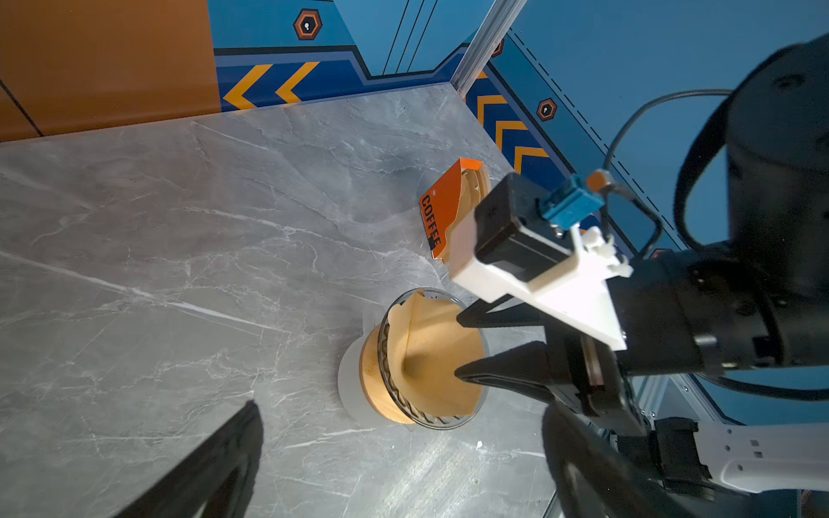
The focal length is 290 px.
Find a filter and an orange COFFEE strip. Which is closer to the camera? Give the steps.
Filter: pixel (426, 354), depth ≈ 29.1 cm
Orange COFFEE strip: pixel (441, 210), depth ≈ 47.6 cm
Depths: 29.1 < 47.6
Closer: filter
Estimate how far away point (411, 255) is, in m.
0.48
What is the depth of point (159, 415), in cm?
28.2
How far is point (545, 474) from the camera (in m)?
0.42
